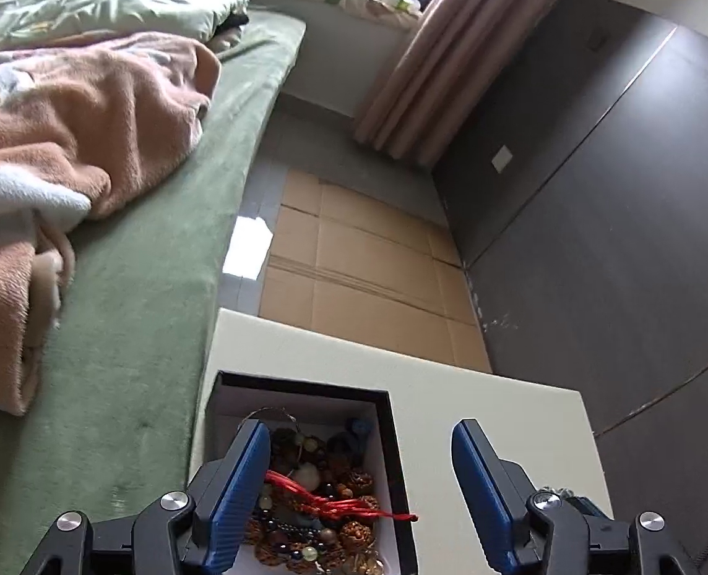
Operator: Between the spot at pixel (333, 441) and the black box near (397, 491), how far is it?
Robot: 5.4 centimeters.
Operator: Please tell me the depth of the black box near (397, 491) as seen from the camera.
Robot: 19.0 centimeters.
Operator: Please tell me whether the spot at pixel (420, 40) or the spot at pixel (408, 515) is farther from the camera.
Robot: The spot at pixel (420, 40).
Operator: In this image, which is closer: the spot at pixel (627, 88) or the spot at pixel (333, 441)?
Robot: The spot at pixel (333, 441).
